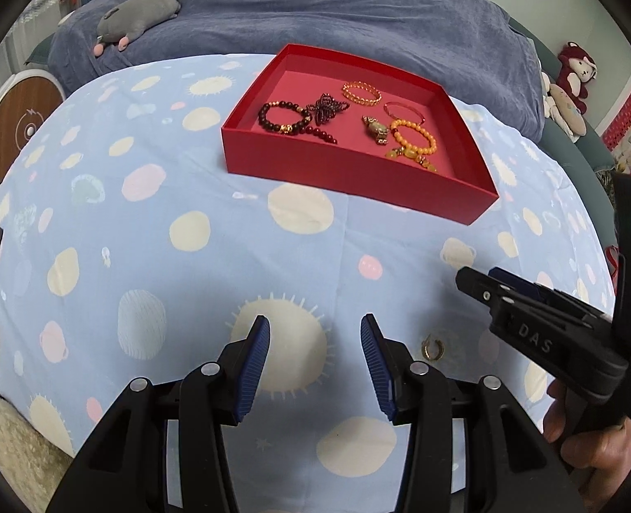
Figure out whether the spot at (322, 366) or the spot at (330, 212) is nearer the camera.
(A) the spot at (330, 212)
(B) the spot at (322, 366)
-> B
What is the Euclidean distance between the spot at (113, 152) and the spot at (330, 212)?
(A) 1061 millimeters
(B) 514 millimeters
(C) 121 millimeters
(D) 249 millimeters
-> D
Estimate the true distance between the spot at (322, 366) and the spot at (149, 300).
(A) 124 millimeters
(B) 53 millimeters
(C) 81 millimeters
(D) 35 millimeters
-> A
